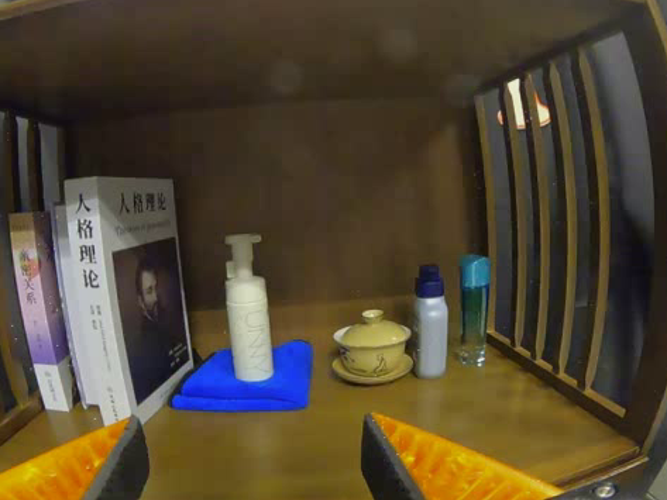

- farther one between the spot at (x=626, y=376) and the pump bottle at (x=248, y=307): spot at (x=626, y=376)
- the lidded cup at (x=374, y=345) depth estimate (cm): 44.8
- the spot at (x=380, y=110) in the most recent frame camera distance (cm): 56.0
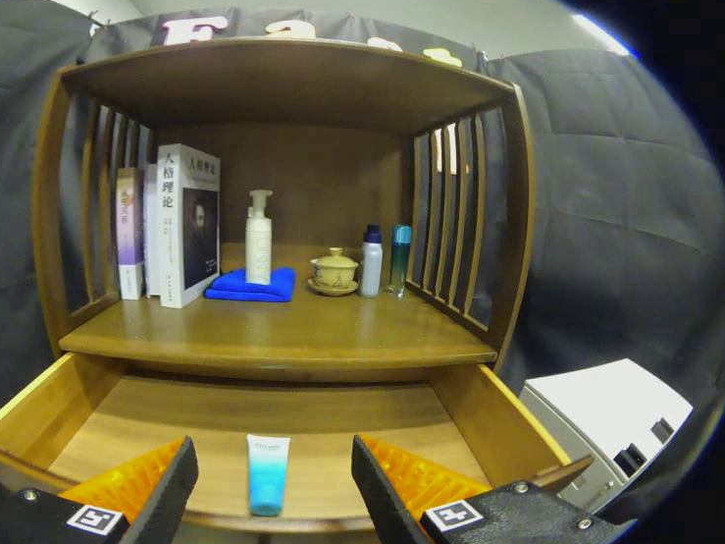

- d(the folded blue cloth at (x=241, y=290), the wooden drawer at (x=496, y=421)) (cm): 40.8
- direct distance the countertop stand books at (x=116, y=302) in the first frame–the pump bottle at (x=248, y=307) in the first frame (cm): 14.2
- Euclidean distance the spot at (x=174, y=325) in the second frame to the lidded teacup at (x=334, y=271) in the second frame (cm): 26.8
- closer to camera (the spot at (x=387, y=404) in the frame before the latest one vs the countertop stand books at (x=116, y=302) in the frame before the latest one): countertop stand books at (x=116, y=302) in the frame before the latest one
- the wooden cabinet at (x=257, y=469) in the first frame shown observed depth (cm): 31.5
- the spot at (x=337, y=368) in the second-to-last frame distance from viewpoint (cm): 48.7
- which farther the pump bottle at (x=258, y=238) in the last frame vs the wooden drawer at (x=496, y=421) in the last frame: pump bottle
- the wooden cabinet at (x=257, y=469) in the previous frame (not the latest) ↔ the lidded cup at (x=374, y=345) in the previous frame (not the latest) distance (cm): 18.4
